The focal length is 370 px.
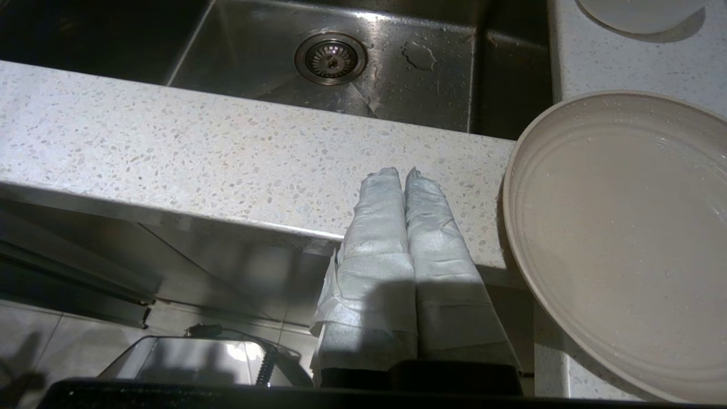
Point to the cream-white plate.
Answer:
(619,238)

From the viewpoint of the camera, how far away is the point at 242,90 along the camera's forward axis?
58.3 cm

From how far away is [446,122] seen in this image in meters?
0.55
